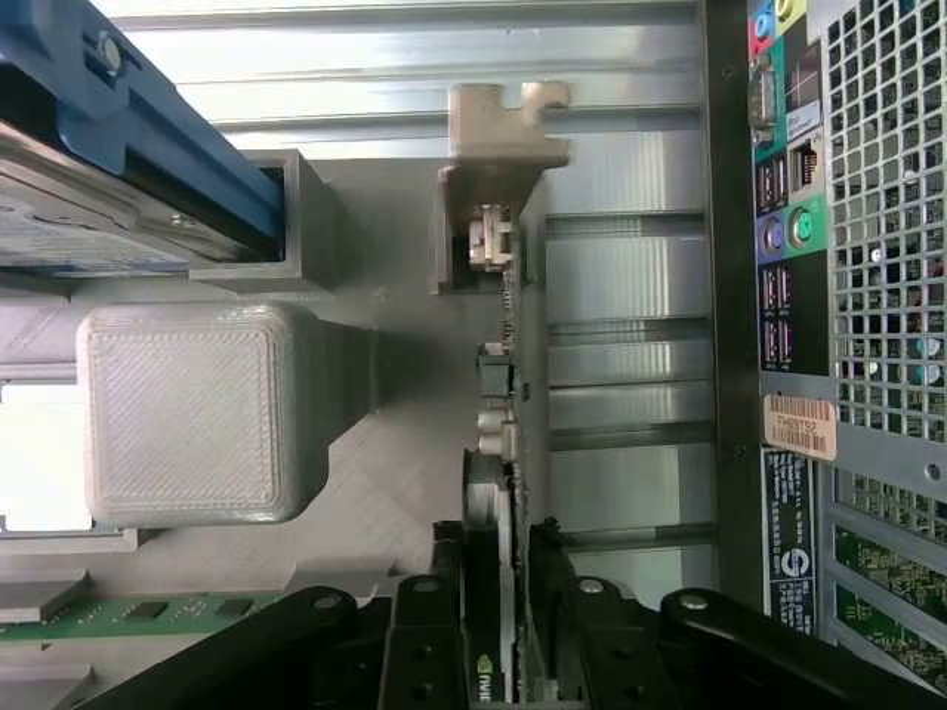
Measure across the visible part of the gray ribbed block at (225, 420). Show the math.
Physical size ≈ 2.8 cm
Endpoints: (221, 302), (229, 524)
Size in pixels = √((229 - 221)² + (524 - 302)²) = 222 px
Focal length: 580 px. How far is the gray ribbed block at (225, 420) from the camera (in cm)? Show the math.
Distance from the camera = focal length × physical size / size in pixels = 580 × 2.8 / 222 = 7.3 cm
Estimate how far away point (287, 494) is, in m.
0.07
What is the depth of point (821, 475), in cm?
20.3
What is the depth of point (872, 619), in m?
0.20
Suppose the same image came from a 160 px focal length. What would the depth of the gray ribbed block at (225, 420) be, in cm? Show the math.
Distance from the camera = focal length × physical size / size in pixels = 160 × 2.8 / 222 = 2.0 cm
